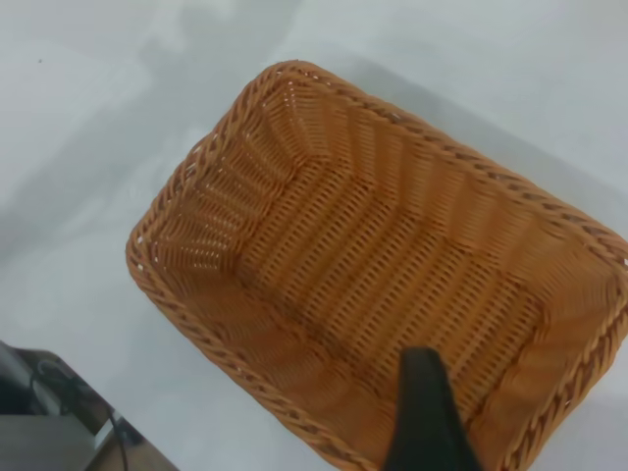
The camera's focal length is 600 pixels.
Does the camera see pixel (385, 159) from a shorter distance than pixel (75, 124)? Answer yes or no.
Answer:
yes
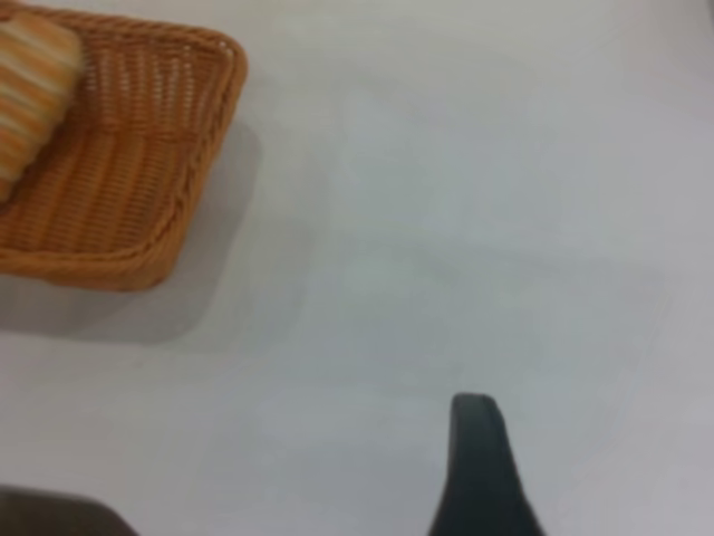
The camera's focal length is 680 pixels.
Does the camera see the bread seen at (28, 88) from a shorter distance than pixel (343, 21)? Answer yes or no.
Answer:
yes
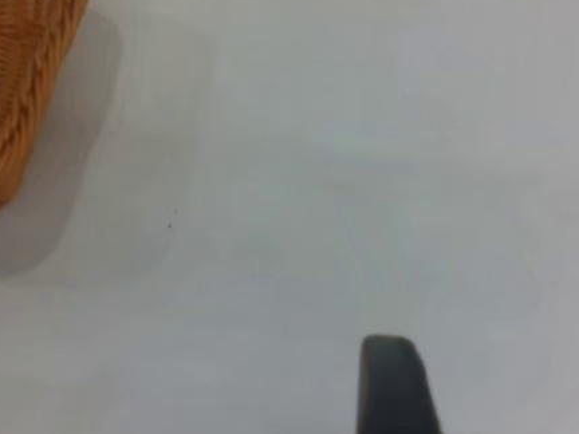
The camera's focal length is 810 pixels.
Does the camera see pixel (125, 32) from a shorter distance than pixel (270, 335)? Answer yes or no.
Answer:
no
